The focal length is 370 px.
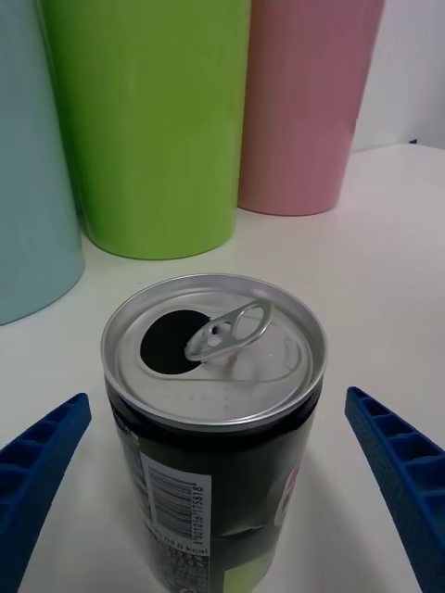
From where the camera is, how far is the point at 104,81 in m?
0.243

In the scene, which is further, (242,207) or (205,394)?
(242,207)

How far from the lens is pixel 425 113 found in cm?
73.8

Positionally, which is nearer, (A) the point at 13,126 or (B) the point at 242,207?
(A) the point at 13,126

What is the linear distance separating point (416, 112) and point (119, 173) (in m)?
0.692

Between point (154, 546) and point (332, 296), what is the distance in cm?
22.3

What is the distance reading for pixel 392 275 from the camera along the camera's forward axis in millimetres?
316

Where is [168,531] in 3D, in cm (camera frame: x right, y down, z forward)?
(-1.4, 6.2, 9.6)

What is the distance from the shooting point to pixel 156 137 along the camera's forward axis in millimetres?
265

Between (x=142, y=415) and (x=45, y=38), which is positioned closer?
(x=142, y=415)

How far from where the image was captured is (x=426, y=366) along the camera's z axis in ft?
0.734

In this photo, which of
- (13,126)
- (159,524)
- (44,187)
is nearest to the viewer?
(159,524)

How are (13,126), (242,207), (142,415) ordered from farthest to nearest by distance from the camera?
(242,207) → (13,126) → (142,415)

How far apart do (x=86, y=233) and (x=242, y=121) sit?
0.183 m

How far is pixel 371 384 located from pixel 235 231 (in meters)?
0.220

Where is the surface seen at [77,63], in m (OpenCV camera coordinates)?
(-0.096, -0.157, 0.240)

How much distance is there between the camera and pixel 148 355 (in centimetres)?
8.6

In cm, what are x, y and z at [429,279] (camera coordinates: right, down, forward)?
(17.9, -1.6, 31.0)

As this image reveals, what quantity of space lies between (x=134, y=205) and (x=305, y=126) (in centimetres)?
19.0

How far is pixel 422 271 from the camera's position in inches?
12.69

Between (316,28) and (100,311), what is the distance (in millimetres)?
297

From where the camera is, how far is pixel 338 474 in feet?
0.542

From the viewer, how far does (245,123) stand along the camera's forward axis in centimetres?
36.7
